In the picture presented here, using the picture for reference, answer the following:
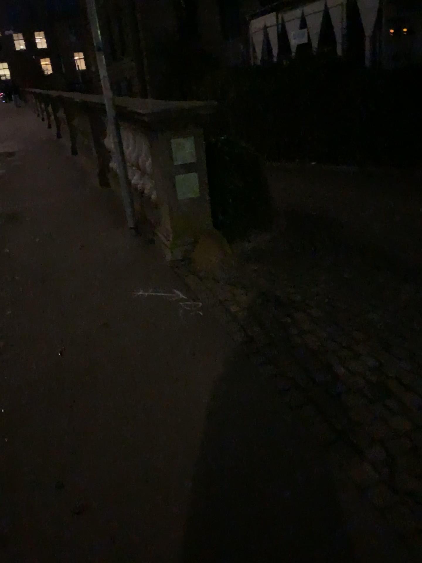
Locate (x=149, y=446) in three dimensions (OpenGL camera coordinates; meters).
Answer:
(-0.23, -0.66, -1.81)

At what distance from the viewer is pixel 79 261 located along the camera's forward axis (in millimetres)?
3672

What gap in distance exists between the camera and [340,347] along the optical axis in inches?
92.4

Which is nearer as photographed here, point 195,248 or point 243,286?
point 243,286

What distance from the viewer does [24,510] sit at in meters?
1.60

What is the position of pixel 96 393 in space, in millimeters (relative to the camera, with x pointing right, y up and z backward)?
(-519, -542, -2137)

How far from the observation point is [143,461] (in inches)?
68.4

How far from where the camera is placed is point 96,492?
1.63 metres

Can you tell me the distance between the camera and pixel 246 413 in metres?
1.93

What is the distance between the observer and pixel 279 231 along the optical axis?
14.8 ft

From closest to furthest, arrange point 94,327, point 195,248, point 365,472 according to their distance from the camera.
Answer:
1. point 365,472
2. point 94,327
3. point 195,248

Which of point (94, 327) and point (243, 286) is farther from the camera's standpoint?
point (243, 286)

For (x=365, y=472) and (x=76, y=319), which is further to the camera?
(x=76, y=319)

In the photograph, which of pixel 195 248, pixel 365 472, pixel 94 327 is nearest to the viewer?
pixel 365 472

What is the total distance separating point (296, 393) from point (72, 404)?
39.2 inches

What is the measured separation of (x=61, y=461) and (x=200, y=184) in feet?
7.13

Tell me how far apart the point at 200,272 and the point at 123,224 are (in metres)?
1.43

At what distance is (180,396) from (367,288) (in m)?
1.63

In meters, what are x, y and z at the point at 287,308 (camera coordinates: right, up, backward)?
(0.46, -0.19, -2.78)

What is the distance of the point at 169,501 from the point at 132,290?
1.71m

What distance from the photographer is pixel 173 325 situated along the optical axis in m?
2.63

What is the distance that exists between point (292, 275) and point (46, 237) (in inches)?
94.0

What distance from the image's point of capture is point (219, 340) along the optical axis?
8.05 ft
